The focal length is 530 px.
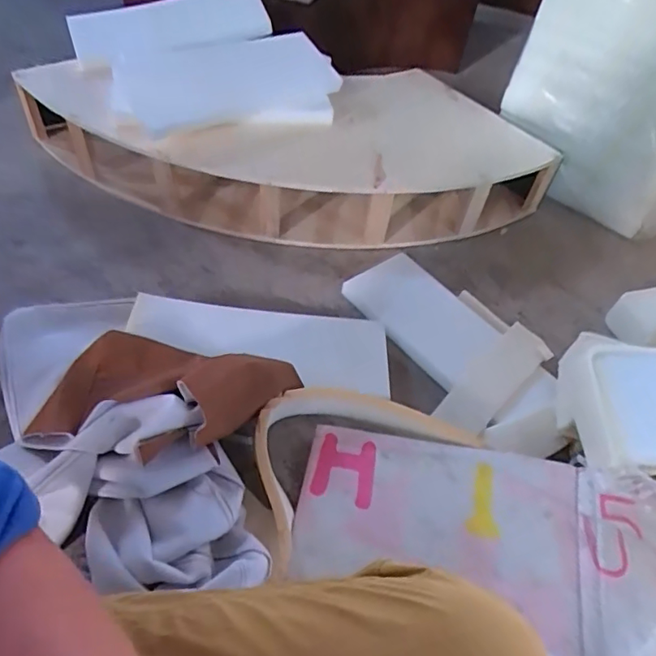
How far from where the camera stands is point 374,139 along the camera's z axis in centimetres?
117.0

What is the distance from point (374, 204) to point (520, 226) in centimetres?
41.5

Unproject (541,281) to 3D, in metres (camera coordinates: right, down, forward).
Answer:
(0.442, -0.097, 1.113)

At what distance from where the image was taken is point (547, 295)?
1085 millimetres

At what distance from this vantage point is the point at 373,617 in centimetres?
31.3

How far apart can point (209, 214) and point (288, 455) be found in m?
0.679

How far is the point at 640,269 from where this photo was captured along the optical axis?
47.30 inches

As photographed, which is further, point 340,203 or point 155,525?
point 340,203

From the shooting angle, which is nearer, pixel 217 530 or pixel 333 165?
pixel 217 530

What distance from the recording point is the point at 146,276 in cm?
102.3

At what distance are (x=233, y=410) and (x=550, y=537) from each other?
45.1cm

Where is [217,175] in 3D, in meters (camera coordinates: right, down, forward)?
(-0.232, -0.321, 1.128)

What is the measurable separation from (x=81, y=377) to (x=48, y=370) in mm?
71

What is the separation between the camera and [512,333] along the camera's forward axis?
0.975m

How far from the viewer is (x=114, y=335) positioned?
83.7 centimetres

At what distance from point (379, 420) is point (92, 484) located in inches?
15.80

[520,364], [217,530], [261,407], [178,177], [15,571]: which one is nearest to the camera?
[15,571]

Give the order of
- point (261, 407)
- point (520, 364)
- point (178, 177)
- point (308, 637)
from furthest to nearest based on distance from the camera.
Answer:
point (178, 177) > point (520, 364) > point (261, 407) > point (308, 637)

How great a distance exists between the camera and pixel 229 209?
124.6 centimetres

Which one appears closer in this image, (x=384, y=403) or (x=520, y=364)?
(x=384, y=403)

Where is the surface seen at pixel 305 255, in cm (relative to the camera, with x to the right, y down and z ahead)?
(-4.7, -15.1, 111.3)

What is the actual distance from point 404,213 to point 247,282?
392mm

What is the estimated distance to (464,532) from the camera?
0.717m
